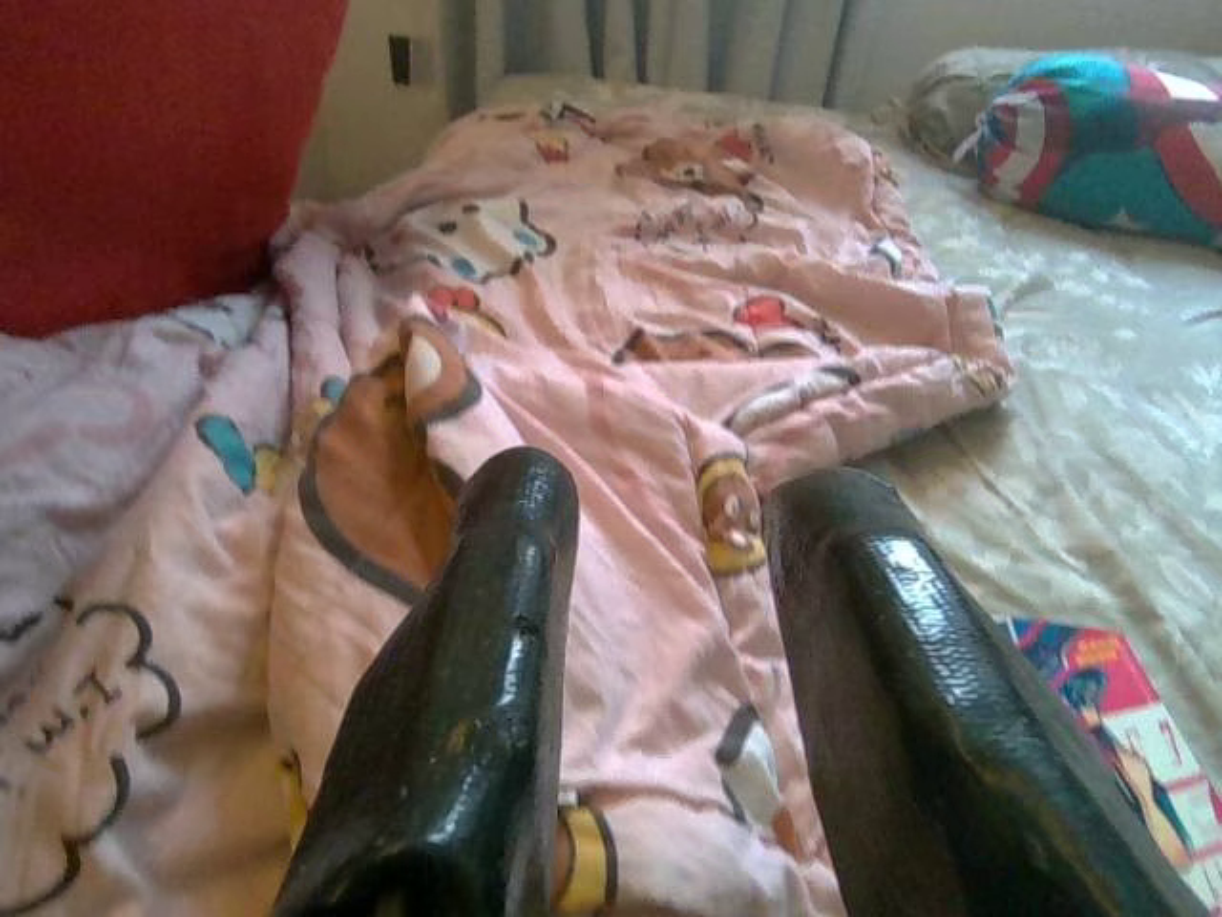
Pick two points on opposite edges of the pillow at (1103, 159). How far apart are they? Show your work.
Actual size ≈ 19.9 cm
Opposite edges: (1093, 226), (1119, 60)
Size in the image = √((1119 - 1093)² + (226 - 60)²) = 168 px
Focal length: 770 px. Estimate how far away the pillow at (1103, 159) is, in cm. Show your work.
Depth = focal length × actual size / size in the image = 770 × 19.9 / 168 = 91.2 cm
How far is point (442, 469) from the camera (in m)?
0.342
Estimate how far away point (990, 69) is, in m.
1.070
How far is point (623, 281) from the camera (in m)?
0.703
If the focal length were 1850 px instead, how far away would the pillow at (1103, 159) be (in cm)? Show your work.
Depth = focal length × actual size / size in the image = 1850 × 19.9 / 168 = 219.1 cm
